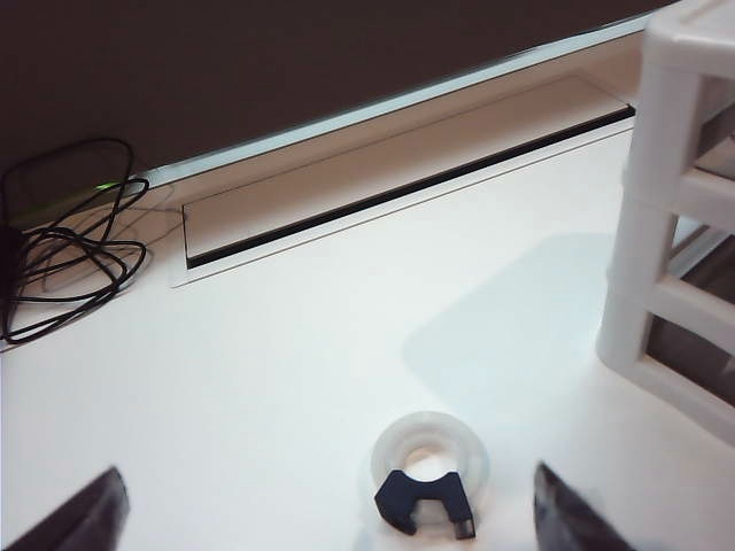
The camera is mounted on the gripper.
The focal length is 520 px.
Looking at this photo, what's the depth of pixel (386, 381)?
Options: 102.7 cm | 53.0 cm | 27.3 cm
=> 27.3 cm
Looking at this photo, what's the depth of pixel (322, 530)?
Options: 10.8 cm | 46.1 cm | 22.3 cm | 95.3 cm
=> 22.3 cm
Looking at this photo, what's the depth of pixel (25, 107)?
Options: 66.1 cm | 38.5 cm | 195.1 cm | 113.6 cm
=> 38.5 cm
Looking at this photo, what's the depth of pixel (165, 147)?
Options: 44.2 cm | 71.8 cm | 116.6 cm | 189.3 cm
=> 44.2 cm
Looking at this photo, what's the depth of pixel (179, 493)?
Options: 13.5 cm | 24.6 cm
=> 24.6 cm
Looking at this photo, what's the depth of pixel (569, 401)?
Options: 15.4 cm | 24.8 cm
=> 24.8 cm
